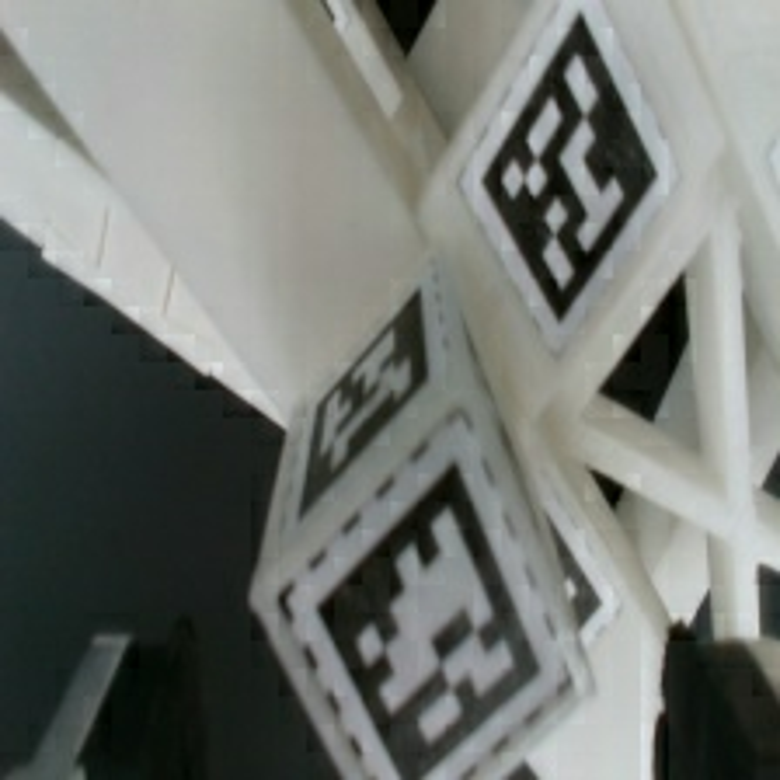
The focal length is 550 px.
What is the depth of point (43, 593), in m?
0.22
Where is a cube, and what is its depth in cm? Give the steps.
Pixel: (409, 586)
Edge pixels: (257, 603), (532, 495)
Size in pixels = sqrt((532 - 257)^2 + (603 - 495)^2) = 295 px
Actual size ≈ 3.4 cm
Depth = focal length * actual size / size in pixels = 550 * 3.4 / 295 = 6.3 cm
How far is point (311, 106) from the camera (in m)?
0.09
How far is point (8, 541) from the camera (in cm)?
21.7
